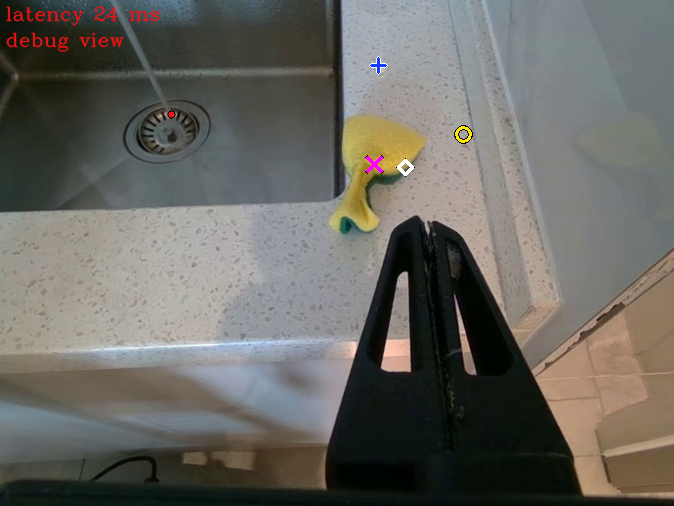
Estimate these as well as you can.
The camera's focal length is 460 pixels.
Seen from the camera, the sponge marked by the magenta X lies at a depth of 11 inches.
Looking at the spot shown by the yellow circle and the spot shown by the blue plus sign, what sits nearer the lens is the spot shown by the yellow circle.
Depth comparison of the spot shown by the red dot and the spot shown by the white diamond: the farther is the spot shown by the red dot.
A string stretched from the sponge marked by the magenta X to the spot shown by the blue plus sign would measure 5 inches.
